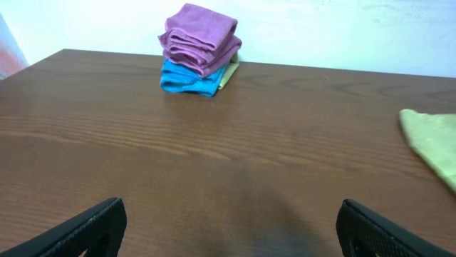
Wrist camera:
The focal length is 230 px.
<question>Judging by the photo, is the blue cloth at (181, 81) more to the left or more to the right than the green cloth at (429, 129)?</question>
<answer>Left.</answer>
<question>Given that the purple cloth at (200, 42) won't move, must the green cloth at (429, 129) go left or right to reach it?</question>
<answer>Left.</answer>
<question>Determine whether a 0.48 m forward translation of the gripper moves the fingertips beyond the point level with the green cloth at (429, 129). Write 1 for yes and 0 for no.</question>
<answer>1</answer>
